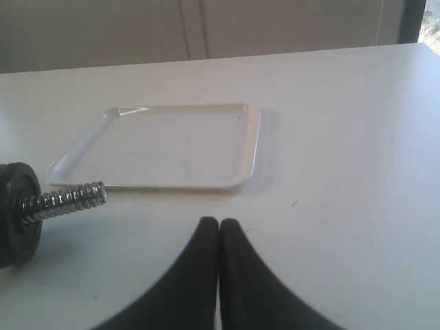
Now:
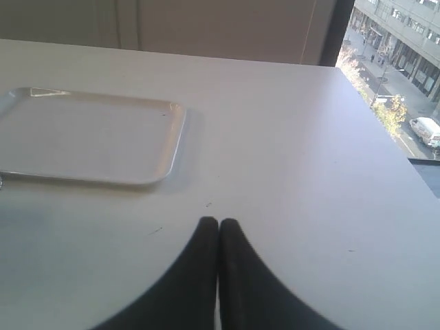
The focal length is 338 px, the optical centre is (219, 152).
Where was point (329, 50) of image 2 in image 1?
[409, 25]
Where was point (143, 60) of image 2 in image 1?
[213, 67]
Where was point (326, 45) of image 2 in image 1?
[404, 21]
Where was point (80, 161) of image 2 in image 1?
[167, 170]
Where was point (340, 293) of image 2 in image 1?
out of view
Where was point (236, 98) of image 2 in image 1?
[310, 92]
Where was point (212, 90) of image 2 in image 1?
[283, 87]
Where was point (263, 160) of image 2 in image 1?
[347, 153]
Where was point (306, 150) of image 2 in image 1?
[395, 138]
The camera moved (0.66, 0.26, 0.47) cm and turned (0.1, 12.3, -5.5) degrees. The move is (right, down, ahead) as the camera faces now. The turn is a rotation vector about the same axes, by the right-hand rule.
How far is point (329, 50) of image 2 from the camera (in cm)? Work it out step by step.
Same point in image 1: (409, 25)
Lens distortion: small
With the camera's turn undone = (409, 25) rotated by (-0.1, -12.3, 5.5) degrees = (332, 51)
Disparity in x = 332 - 329 = 3 px, too small to triangulate
Estimated depth: about 83.3 cm
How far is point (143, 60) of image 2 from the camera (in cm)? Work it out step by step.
Same point in image 1: (213, 67)
Lens distortion: small
With the camera's turn undone = (213, 67) rotated by (-0.1, -12.3, 5.5) degrees = (148, 62)
Disparity in x = 148 - 143 = 5 px, too small to triangulate
Estimated depth: about 66.9 cm
